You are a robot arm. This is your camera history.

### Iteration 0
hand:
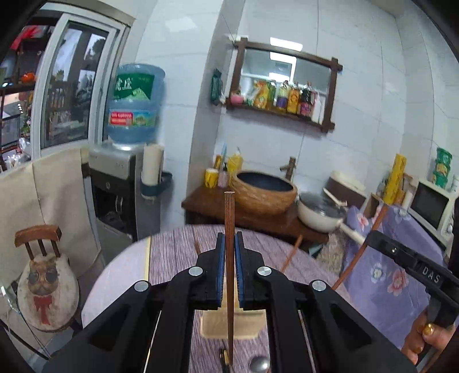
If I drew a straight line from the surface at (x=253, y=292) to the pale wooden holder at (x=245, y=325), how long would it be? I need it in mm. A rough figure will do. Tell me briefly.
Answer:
I'd say 287 mm.

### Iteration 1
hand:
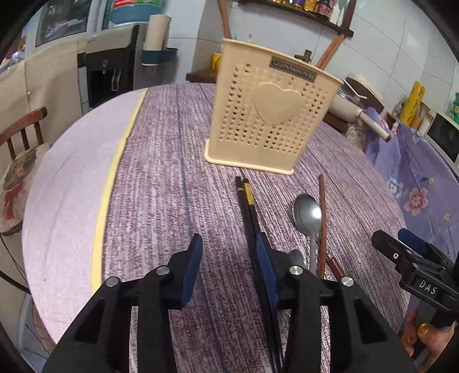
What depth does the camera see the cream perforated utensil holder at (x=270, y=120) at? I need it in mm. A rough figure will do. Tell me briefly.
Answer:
183 mm or so.
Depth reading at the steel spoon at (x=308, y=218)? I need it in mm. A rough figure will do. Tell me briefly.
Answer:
Around 175 mm.
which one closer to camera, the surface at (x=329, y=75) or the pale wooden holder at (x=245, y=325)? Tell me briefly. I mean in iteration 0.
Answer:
the pale wooden holder at (x=245, y=325)
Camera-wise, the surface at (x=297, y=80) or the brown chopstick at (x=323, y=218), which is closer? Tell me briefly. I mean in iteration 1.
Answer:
The surface at (x=297, y=80) is nearer the lens.
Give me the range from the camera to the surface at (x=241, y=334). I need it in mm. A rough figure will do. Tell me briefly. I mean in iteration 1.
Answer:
The depth is 101 mm.
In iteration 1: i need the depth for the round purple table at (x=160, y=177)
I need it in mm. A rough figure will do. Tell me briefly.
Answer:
That's 190 mm.
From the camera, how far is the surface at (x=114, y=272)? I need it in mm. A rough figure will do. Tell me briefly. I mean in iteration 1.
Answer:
Looks like 111 mm.
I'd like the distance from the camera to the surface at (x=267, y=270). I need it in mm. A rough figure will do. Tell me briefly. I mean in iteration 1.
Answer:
Somewhere near 86 mm.
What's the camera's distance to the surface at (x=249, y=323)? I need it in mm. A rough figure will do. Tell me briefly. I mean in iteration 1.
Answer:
Approximately 109 mm.
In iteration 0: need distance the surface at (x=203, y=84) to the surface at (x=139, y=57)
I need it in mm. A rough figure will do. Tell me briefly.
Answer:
Estimated: 497 mm.
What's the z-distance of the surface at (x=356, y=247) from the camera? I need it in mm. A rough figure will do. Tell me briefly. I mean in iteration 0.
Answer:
Maybe 675 mm.
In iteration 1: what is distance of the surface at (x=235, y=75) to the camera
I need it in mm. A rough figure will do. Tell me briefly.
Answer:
Depth: 145 mm.
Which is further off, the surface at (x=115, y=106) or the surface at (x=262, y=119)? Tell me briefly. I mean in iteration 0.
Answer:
The surface at (x=262, y=119) sits farther back.
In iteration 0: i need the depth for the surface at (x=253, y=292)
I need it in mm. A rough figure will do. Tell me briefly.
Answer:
Around 66 mm.
